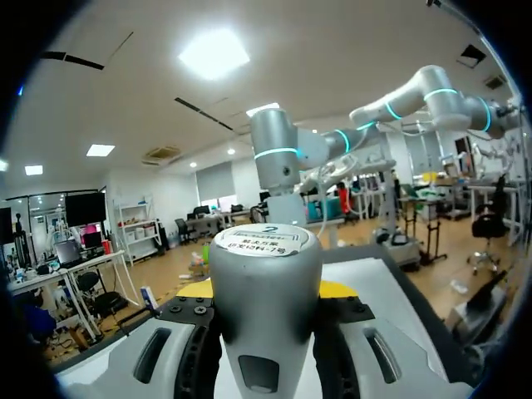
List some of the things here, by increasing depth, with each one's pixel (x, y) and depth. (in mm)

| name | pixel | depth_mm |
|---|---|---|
| white desk | [332, 224] | 1448 |
| black office chair | [184, 232] | 5205 |
| black monitor | [202, 209] | 5512 |

